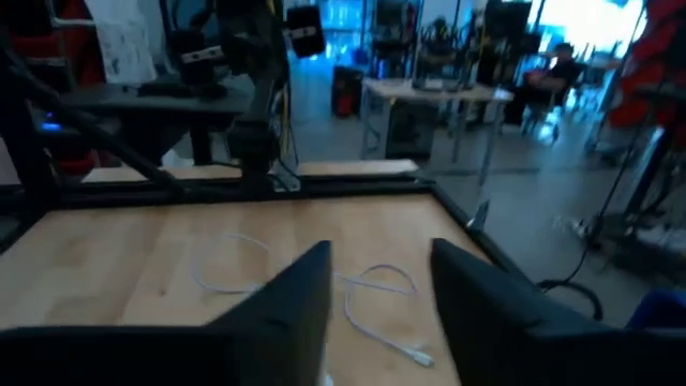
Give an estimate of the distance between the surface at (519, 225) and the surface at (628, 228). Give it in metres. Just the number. 0.619
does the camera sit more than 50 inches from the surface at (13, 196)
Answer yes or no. No
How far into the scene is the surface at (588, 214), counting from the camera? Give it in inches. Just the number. 101.2
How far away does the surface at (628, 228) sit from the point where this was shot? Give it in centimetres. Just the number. 214.0
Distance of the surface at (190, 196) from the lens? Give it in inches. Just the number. 25.3
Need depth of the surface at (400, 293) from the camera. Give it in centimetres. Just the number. 47.4
